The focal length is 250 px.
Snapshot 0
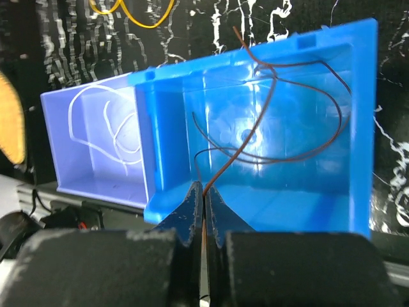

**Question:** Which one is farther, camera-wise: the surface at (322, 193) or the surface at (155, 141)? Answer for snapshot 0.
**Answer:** the surface at (155, 141)

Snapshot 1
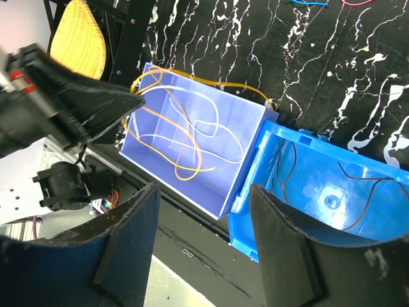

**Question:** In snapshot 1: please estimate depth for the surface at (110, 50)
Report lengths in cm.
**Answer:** 48.0 centimetres

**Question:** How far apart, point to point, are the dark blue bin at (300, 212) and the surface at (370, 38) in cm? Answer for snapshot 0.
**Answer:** 15.1 centimetres

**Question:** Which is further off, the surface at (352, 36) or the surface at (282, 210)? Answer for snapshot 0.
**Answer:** the surface at (282, 210)

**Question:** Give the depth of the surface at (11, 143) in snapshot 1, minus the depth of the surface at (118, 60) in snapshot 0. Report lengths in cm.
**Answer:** -16.3 centimetres

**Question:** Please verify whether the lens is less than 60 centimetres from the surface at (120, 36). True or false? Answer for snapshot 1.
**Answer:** true

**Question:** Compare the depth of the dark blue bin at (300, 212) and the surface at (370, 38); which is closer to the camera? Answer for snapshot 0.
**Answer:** the surface at (370, 38)

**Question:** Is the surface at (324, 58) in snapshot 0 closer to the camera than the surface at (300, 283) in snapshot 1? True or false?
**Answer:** false

